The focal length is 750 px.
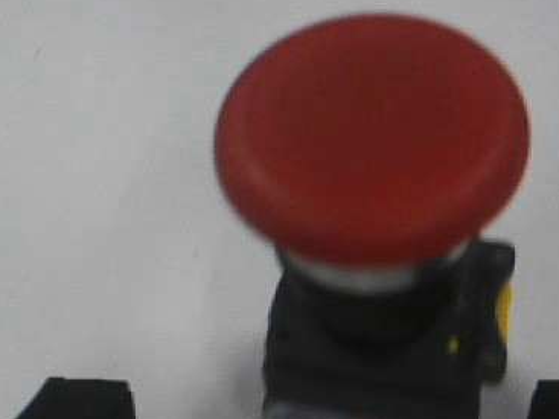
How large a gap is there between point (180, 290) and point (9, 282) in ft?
0.129

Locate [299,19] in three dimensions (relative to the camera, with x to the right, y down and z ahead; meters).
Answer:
(0.006, -0.053, 0.213)

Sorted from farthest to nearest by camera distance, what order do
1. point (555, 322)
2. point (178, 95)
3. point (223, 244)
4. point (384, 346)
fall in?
1. point (178, 95)
2. point (223, 244)
3. point (555, 322)
4. point (384, 346)

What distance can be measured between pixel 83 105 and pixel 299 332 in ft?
0.366

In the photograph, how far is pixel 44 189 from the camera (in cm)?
19.0

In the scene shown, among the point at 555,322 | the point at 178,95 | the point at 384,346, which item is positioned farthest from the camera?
the point at 178,95

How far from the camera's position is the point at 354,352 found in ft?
0.376

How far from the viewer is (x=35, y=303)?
0.576ft

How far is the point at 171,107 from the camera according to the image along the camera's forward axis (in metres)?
0.201

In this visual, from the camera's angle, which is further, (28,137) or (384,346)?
(28,137)

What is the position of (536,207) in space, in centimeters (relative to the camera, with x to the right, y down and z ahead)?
(6.1, 0.0, 17.5)

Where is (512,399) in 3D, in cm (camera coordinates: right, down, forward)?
(4.8, 3.9, 15.2)

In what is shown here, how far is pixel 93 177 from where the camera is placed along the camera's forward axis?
19.1 centimetres

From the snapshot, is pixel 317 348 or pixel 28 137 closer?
pixel 317 348

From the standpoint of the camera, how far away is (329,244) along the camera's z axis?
7.9cm

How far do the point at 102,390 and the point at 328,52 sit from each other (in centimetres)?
5.5

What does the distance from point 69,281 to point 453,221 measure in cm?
12.1

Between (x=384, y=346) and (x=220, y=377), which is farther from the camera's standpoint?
(x=220, y=377)

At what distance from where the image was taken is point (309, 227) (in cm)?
7.9

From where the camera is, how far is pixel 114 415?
103mm

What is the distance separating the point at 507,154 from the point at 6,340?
0.423ft

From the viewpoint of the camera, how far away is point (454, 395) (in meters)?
0.112

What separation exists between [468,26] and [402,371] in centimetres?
12.0
